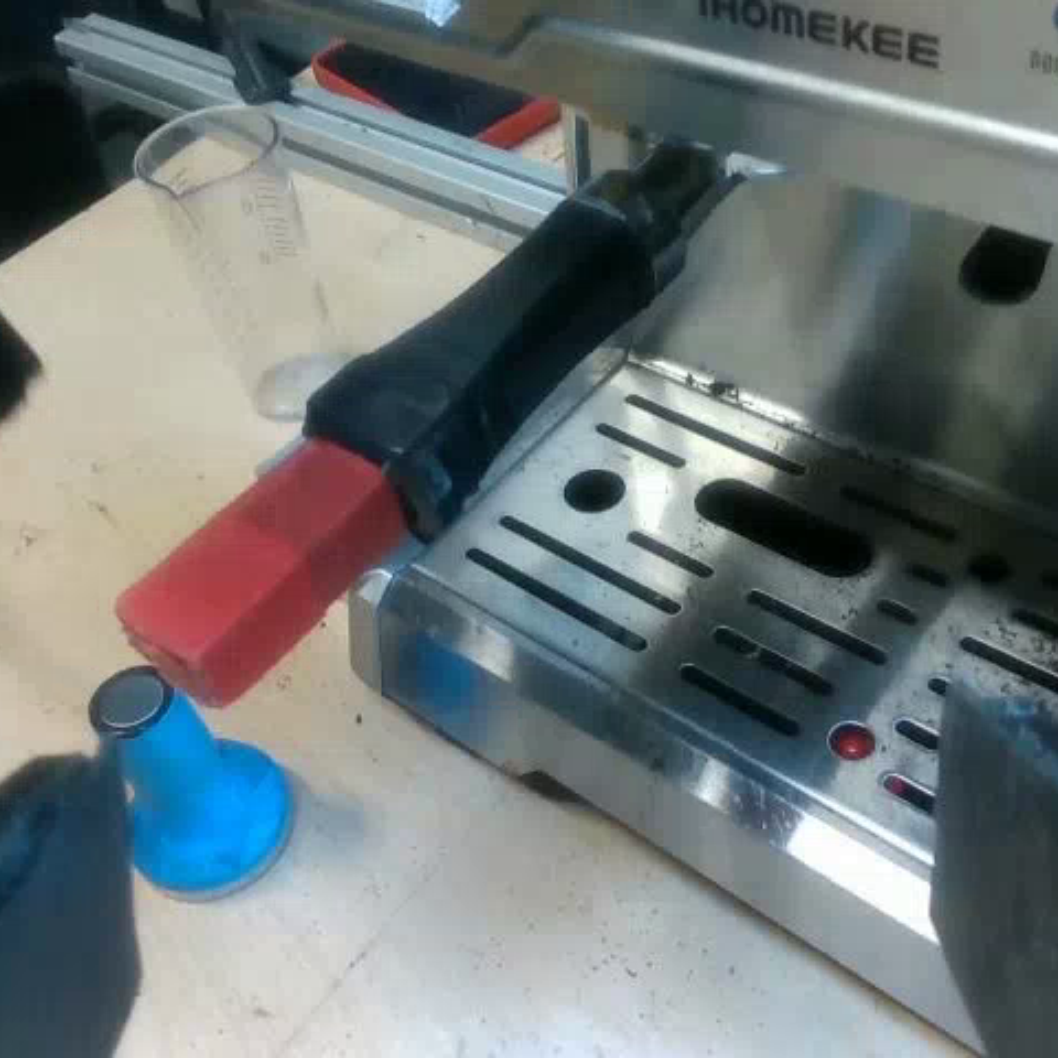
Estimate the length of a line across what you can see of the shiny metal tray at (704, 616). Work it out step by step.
Real span ≈ 13.2 cm
Opposite edges: (668, 850), (895, 467)
Apparent span = √((895 - 668)² + (850 - 467)²) = 445 px
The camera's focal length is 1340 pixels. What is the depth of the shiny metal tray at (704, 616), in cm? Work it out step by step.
Distance = focal length × real span / apparent span = 1340 × 13.2 / 445 = 39.7 cm
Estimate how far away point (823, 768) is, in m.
0.332
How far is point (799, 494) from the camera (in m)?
0.397
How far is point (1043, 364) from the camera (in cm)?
35.0
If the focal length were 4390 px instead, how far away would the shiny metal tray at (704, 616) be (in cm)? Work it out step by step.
Distance = focal length × real span / apparent span = 4390 × 13.2 / 445 = 130.2 cm
